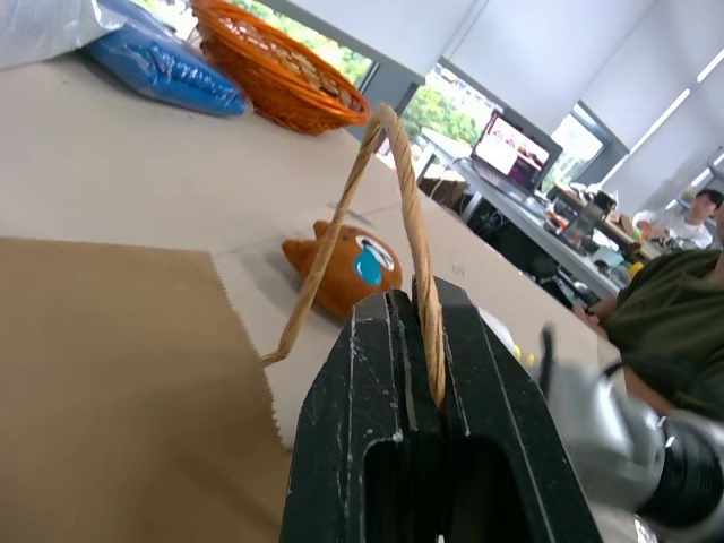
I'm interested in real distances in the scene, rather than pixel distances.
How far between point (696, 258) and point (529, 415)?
1.159 m

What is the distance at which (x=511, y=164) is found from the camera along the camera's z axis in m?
1.610

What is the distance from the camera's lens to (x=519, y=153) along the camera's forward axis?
1.599 meters

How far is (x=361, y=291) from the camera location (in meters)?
0.320

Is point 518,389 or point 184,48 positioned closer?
point 518,389

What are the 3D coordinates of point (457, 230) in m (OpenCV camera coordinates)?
(0.149, -0.068, 0.698)

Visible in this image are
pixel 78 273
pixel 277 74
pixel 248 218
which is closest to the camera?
pixel 78 273

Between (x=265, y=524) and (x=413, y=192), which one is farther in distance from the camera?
(x=265, y=524)

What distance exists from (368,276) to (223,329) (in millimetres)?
114

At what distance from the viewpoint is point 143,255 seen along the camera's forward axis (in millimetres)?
268

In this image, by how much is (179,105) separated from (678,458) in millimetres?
510

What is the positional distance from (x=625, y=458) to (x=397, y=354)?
0.214 metres

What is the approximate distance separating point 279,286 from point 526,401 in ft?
0.915

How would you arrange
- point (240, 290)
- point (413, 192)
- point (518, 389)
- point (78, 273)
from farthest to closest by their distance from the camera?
point (240, 290)
point (78, 273)
point (413, 192)
point (518, 389)

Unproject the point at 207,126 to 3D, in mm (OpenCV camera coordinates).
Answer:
(-165, -158, 476)

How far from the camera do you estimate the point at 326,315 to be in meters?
0.333

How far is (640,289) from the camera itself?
1.013 metres

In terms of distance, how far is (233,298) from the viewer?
0.286 meters

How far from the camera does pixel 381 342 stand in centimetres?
6.8

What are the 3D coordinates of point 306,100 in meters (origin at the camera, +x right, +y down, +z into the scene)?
(-0.068, -0.211, 0.543)

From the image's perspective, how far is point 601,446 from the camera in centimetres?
22.2

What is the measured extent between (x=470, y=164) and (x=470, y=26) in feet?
1.563

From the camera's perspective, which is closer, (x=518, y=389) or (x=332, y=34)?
(x=518, y=389)
